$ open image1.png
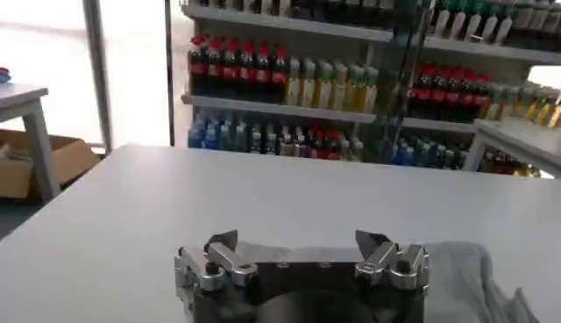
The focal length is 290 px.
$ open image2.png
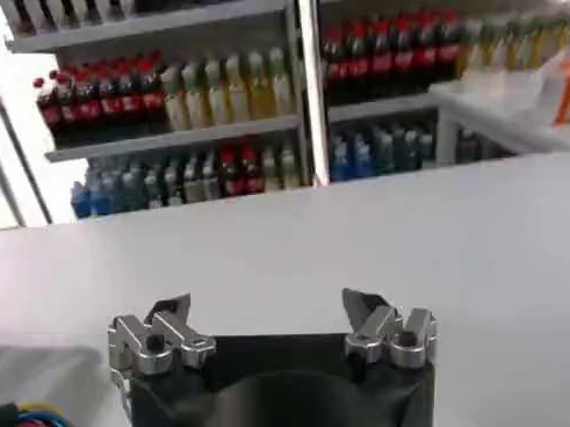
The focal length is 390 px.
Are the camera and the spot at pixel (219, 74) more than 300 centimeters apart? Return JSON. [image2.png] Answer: {"value": false}
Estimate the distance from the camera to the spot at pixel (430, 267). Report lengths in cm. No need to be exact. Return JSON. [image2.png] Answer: {"value_cm": 40}
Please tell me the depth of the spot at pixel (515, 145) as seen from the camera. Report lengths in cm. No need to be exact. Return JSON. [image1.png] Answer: {"value_cm": 105}
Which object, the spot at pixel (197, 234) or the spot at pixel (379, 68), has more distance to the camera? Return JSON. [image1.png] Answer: {"value": "spot at pixel (379, 68)"}
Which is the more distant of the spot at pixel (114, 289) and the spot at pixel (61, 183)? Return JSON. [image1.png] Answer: {"value": "spot at pixel (61, 183)"}
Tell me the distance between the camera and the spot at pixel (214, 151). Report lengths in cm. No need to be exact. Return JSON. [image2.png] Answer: {"value_cm": 152}
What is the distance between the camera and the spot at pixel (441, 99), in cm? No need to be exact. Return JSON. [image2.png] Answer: {"value_cm": 106}
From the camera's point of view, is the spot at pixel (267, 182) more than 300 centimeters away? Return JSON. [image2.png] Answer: {"value": false}
